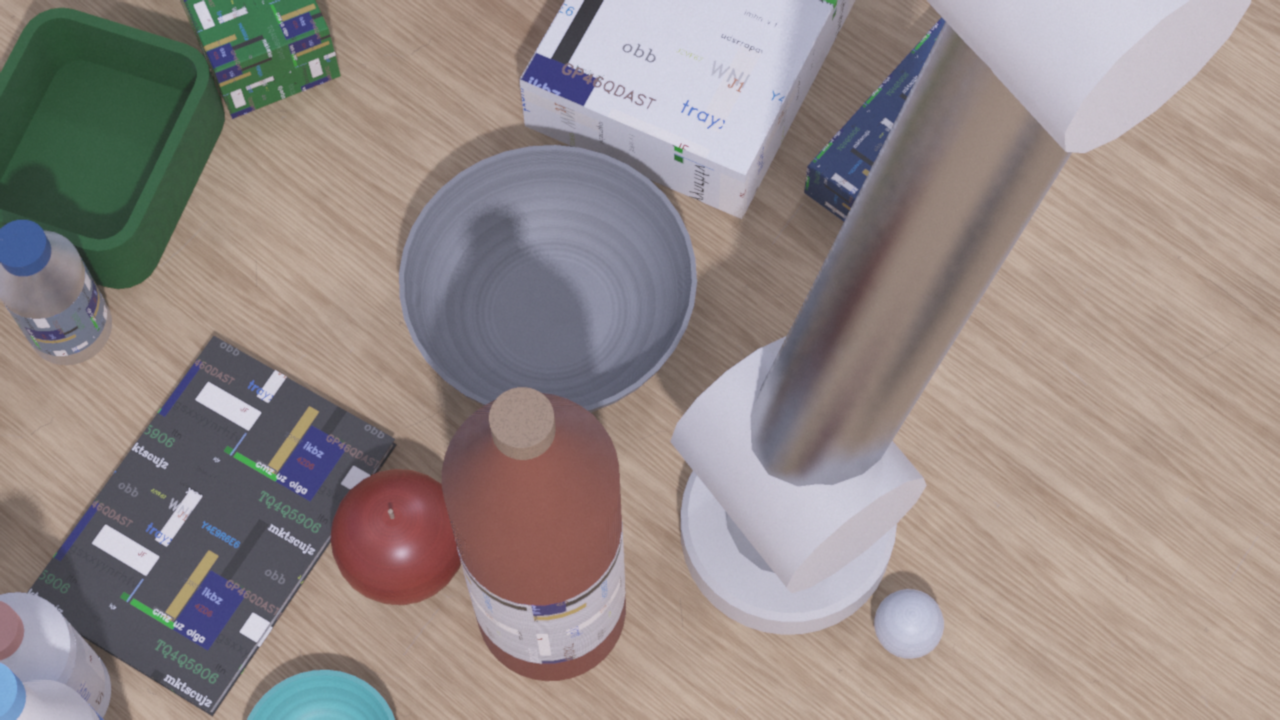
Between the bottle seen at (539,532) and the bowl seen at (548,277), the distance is 0.35 metres.
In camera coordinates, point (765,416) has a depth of 1.16 metres.
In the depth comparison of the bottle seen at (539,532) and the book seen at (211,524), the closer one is the bottle.
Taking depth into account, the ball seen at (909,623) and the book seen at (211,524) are 0.41 metres apart.
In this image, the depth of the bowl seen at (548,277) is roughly 1.40 metres.
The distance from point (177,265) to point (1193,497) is 0.64 metres.
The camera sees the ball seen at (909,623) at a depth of 1.28 metres.
